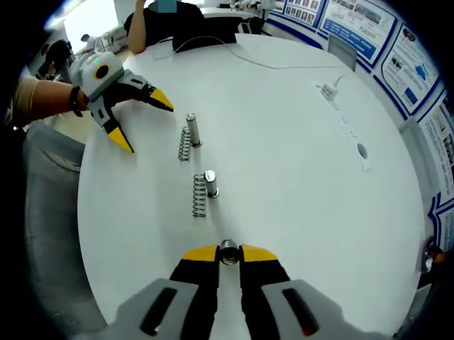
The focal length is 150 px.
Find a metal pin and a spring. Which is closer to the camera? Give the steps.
Metal pin: at (191, 122), depth ≈ 16.2 cm
Spring: at (199, 187), depth ≈ 18.8 cm
Comparison: 16.2 < 18.8
Closer: metal pin
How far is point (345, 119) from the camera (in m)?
0.274
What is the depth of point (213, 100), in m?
0.250
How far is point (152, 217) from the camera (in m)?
0.169
